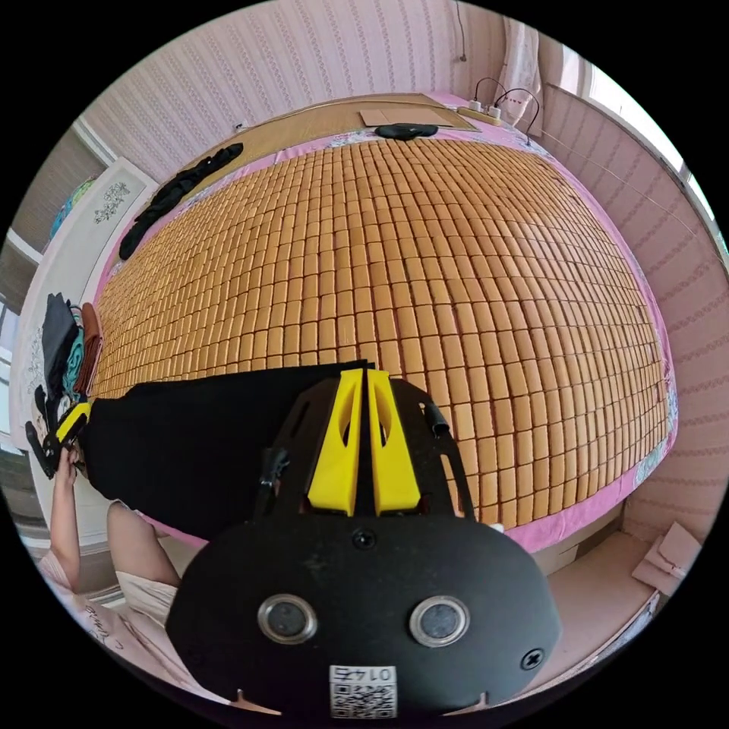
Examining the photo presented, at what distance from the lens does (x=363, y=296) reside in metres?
0.22

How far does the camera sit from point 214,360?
0.23 meters

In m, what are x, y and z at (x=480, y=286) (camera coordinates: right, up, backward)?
(0.126, 0.095, -0.204)

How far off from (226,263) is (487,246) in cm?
37.8

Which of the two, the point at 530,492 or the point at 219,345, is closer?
the point at 530,492

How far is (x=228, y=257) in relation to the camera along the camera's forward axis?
10.85 inches

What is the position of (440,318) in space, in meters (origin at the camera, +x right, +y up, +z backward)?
(0.074, 0.054, -0.201)

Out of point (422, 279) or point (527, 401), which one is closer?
point (527, 401)

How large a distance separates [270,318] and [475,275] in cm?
24.2

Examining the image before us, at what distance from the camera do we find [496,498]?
16.0 cm

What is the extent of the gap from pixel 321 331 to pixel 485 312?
173 millimetres

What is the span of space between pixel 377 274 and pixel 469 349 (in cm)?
12.8

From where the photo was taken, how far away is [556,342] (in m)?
0.18

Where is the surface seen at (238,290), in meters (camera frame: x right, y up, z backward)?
(-0.179, 0.116, -0.255)

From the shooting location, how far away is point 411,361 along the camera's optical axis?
0.647 ft

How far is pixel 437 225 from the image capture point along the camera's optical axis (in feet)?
0.75

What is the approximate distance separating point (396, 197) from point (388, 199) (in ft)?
0.04

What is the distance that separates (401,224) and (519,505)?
0.35 meters

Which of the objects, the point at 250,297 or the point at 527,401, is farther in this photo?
the point at 250,297

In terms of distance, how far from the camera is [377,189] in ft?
0.85

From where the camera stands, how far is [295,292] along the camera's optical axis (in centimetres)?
23.6
